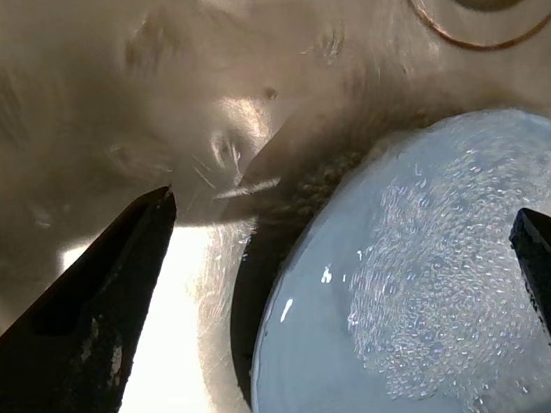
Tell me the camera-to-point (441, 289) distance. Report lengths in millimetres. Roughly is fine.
Depth: 188 mm.
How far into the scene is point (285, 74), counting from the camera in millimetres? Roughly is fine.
Roughly 169 mm.
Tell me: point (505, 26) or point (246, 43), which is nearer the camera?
Point (246, 43), it seems.
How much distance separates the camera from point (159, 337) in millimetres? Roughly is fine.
I'd say 171 mm.
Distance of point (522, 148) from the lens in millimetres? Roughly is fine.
Around 174 mm.
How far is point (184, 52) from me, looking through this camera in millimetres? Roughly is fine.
The camera is 156 mm from point (184, 52).
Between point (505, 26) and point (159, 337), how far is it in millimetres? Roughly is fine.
That's roughly 193 mm.
